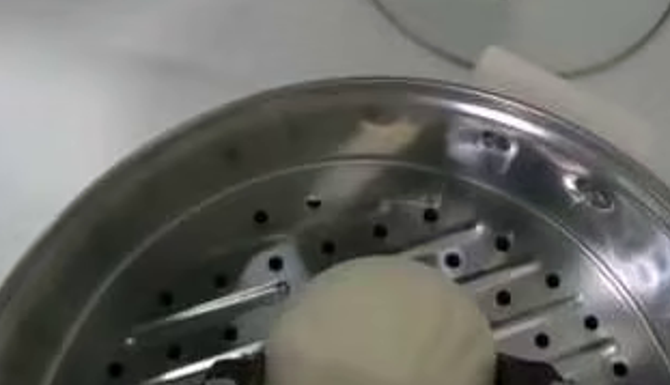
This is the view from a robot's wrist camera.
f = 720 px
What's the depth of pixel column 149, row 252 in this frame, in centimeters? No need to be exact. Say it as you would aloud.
thirty-one centimetres
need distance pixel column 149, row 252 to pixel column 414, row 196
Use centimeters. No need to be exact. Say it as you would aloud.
twelve centimetres
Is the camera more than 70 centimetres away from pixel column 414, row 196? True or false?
false
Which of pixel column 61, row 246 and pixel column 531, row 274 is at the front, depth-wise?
pixel column 61, row 246
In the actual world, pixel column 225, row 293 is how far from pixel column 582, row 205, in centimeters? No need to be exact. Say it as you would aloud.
sixteen centimetres
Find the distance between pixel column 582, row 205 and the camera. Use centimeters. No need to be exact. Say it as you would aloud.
twenty-nine centimetres
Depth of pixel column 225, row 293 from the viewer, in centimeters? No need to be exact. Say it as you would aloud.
thirty-one centimetres
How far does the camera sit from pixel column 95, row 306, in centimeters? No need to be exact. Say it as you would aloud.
twenty-nine centimetres
